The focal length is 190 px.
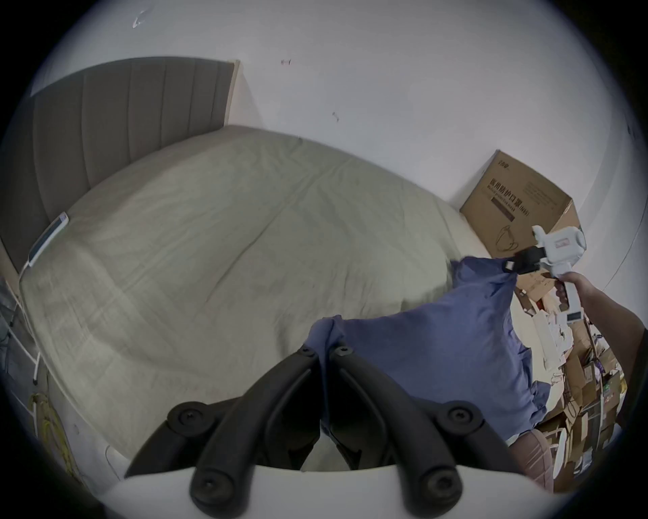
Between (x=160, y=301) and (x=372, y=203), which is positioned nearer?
(x=160, y=301)

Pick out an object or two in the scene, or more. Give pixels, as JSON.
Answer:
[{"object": "grey padded headboard", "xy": [106, 122]}, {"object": "blue short-sleeved shirt", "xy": [437, 343]}]

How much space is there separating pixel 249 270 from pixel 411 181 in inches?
41.51

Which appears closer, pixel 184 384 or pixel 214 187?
pixel 184 384

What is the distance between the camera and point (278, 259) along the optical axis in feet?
0.934

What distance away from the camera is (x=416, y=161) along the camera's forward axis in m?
0.893

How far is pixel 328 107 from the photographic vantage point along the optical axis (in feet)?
2.511

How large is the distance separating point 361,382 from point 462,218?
118.0cm

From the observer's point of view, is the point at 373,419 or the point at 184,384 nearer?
the point at 373,419

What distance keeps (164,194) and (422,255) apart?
23.69 inches

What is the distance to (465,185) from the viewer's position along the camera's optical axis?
923 mm

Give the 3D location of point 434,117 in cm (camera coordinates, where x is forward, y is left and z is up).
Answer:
(70.5, -57.1, 74.0)

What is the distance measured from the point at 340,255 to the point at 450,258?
1.183 feet

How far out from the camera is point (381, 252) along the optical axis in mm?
379

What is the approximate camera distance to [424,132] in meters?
0.775

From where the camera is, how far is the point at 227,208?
1.067ft

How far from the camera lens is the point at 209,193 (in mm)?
341

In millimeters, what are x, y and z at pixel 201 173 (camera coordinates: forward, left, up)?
(387, 308, 219)
